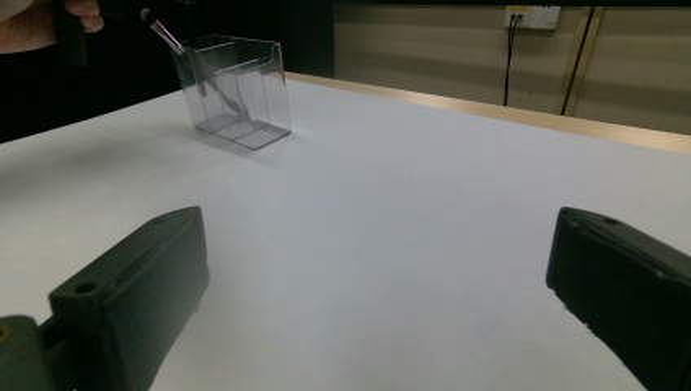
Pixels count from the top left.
Calculate the distance from the point at column 427, row 150 to the point at column 163, row 77. I need it in cm. 83.1 centimeters
Quick one: depth of the point at column 312, row 59? I need it in cm. 138.1 centimeters
What's the depth to the point at column 535, row 315? I need it in cm. 19.4 centimeters
How far is the point at column 494, row 250 located from the point at column 535, row 315? I need it in cm. 5.3 centimeters
How much distance separates the camera from the point at column 427, row 150? I need it in cm. 36.0 centimeters
